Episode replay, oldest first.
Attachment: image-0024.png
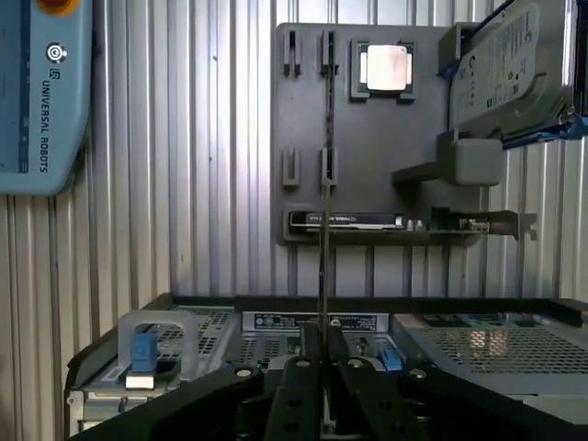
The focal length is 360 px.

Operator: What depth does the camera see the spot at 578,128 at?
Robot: Looks like 20.4 centimeters.
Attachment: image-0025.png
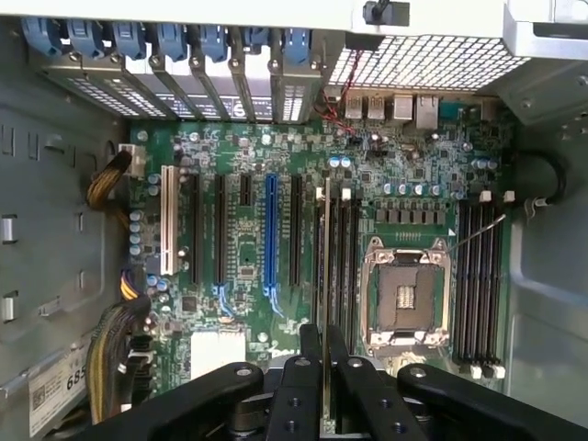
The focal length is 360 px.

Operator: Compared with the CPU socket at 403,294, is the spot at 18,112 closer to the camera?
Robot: Yes.
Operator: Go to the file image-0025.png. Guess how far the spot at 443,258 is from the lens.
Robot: Estimated at 30.7 centimeters.
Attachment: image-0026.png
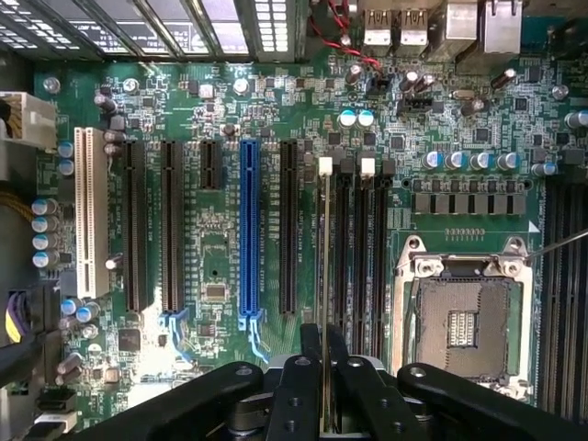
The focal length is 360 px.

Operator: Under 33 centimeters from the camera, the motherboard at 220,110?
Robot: Yes.
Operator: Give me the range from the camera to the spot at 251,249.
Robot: The spot at 251,249 sits about 18.8 centimeters away.
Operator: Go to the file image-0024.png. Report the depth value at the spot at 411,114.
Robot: 35.3 centimeters from the camera.
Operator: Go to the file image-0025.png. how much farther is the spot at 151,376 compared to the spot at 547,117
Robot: Roughly 6.7 centimeters farther from the camera.
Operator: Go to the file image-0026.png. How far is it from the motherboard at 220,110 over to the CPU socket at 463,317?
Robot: Roughly 17.3 centimeters.
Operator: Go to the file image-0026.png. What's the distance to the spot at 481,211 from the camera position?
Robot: It's about 18.9 centimeters away.
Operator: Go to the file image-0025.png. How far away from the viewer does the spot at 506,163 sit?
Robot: The depth is 30.8 centimeters.
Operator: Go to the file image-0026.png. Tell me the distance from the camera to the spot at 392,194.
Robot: Around 19.4 centimeters.
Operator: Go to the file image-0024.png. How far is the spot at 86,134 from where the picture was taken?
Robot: That's 35.3 centimeters.
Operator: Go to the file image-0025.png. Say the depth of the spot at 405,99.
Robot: Somewhere near 27.2 centimeters.
